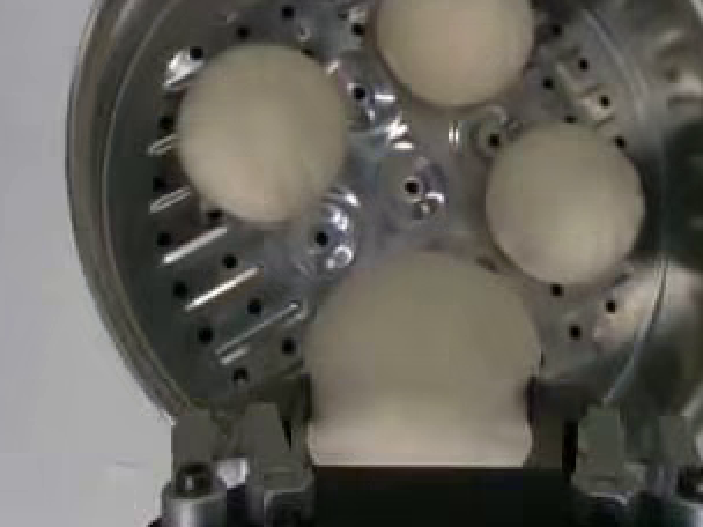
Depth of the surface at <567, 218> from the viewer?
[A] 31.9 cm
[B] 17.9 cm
[A]
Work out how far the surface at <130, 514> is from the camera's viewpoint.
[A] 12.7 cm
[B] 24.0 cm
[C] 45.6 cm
[C]
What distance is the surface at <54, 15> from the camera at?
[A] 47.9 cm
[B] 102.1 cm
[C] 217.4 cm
[A]
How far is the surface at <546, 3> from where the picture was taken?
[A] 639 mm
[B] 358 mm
[B]
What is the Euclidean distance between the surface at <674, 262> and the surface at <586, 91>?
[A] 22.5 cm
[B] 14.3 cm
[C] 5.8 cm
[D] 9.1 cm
[D]
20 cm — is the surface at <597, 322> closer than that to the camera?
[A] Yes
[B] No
[B]
